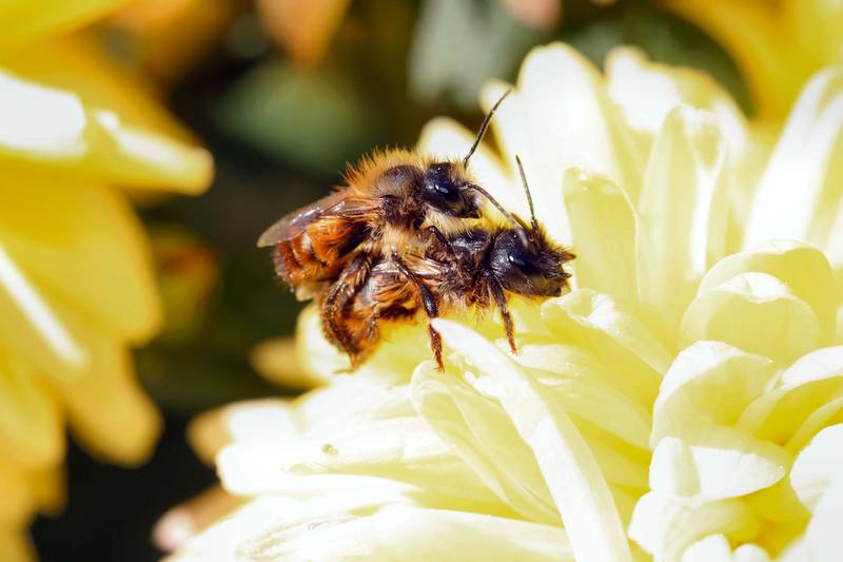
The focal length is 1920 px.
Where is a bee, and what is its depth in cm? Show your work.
Location: (375, 216)
Opposite edges: (274, 263), (508, 92)
Size in pixels = √((508 - 274)² + (263 - 92)²) = 290 px
Physical size ≈ 1.4 cm
Distance from the camera = focal length × physical size / size in pixels = 1920 × 1.4 / 290 = 9.3 cm
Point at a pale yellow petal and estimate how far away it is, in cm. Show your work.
Location: (681, 214)
Opposite edges: (664, 338), (696, 111)
Size in pixels = √((696 - 664)² + (338 - 111)²) = 229 px
Physical size ≈ 1.1 cm
Distance from the camera = focal length × physical size / size in pixels = 1920 × 1.1 / 229 = 9.2 cm
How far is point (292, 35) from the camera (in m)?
0.11
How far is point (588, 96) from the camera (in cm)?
10.1
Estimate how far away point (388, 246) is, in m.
0.09
